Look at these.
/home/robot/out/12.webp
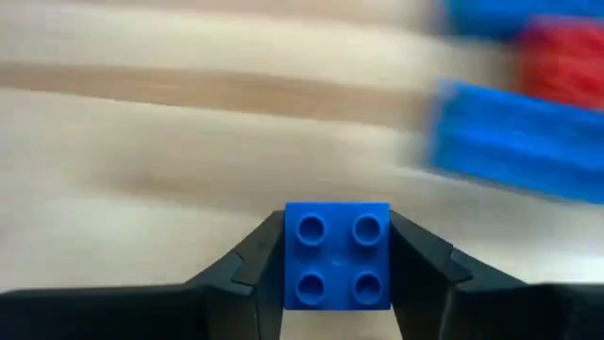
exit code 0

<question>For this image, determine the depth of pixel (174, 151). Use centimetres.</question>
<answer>~13.2cm</answer>
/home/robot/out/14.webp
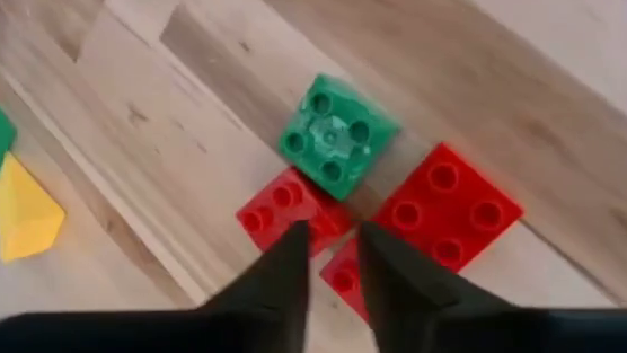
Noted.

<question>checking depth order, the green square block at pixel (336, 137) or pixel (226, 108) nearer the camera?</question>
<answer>The green square block at pixel (336, 137)</answer>
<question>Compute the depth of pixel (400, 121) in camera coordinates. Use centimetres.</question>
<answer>~13.8cm</answer>
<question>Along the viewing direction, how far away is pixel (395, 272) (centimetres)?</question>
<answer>~7.4cm</answer>
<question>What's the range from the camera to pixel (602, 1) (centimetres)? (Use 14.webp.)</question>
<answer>~11.1cm</answer>
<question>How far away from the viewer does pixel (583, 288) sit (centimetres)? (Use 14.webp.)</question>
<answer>~12.3cm</answer>
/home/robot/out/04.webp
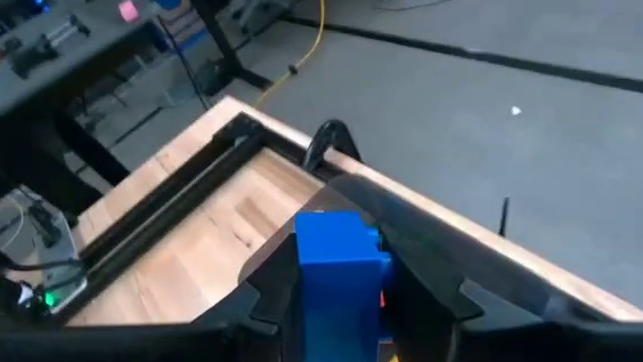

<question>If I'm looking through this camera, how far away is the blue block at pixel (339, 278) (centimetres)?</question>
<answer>~8.5cm</answer>
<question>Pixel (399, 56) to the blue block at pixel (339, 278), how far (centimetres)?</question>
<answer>~227.1cm</answer>
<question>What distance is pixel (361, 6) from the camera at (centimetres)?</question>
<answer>~282.5cm</answer>
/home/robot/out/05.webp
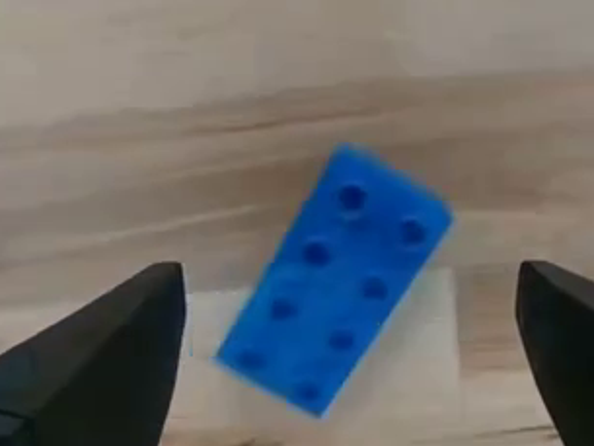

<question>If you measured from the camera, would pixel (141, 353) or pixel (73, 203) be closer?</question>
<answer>Pixel (141, 353)</answer>
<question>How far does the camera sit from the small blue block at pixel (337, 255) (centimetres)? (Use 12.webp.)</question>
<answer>~8.8cm</answer>
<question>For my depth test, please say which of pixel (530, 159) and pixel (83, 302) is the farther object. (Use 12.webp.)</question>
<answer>Pixel (530, 159)</answer>
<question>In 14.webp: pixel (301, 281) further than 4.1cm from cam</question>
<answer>Yes</answer>
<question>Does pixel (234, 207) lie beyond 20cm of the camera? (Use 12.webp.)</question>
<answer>No</answer>
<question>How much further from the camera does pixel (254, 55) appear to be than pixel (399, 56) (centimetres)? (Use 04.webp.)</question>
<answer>~74.5cm</answer>
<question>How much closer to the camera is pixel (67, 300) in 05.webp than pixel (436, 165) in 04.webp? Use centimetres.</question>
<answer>134.8cm</answer>
